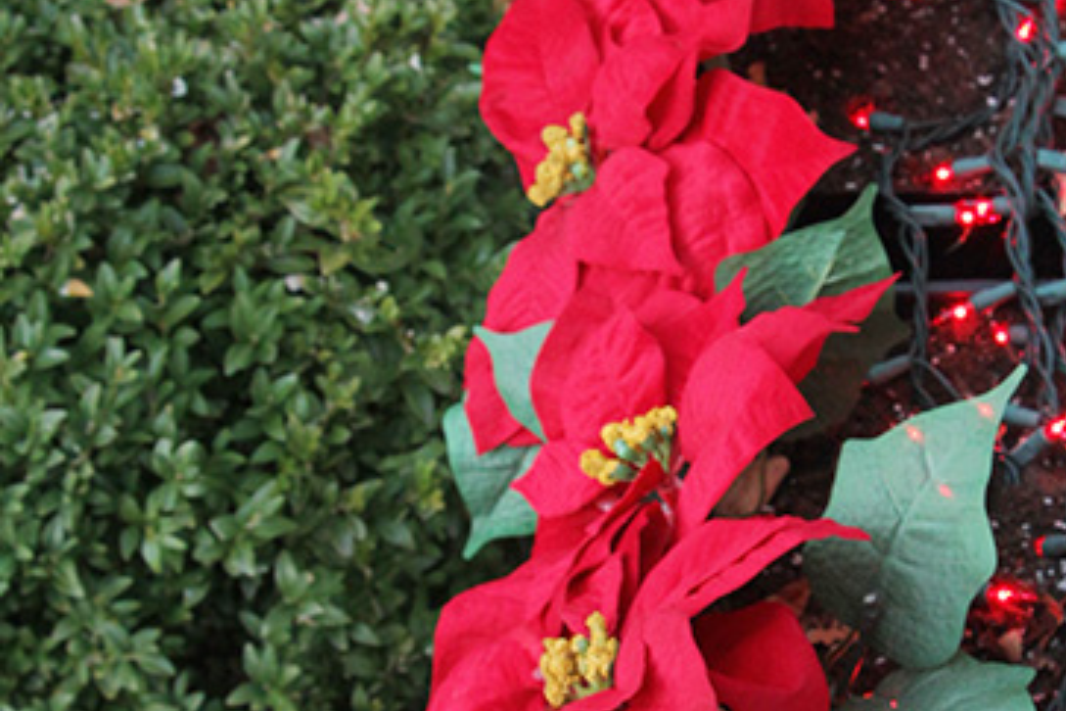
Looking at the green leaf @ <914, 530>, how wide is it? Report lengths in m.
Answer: 0.06 m
